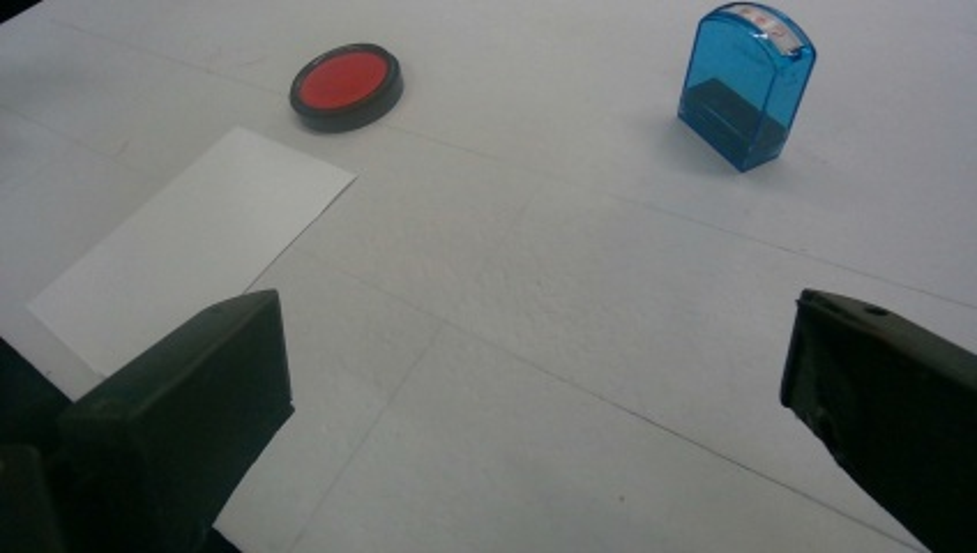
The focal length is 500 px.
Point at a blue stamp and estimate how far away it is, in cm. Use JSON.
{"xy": [745, 88], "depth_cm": 20.8}
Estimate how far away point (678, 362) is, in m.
0.185
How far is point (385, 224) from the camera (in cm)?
24.7
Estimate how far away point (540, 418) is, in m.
0.182
